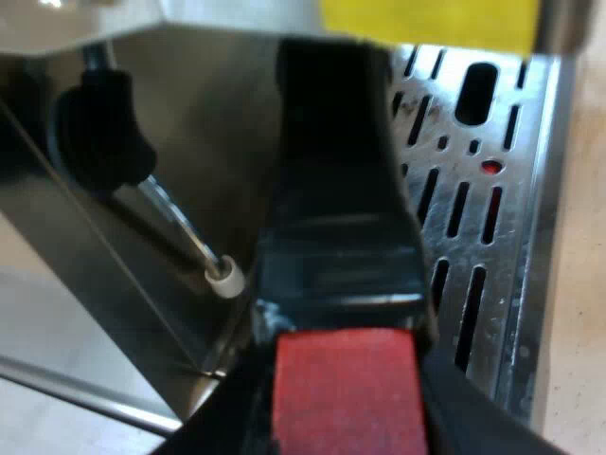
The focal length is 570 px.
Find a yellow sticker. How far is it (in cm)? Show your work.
Pixel: (483, 24)
Opposite edges: (326, 27), (536, 27)
Apparent size = 536 - 326 = 210 px
True size ≈ 2.6 cm
Depth = focal length · true size / apparent size = 570 · 2.6 / 210 = 7.1 cm
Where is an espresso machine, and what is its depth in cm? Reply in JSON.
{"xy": [234, 174], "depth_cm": 22.7}
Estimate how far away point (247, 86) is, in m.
0.223
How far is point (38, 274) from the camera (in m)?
0.170
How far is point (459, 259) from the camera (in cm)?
25.2
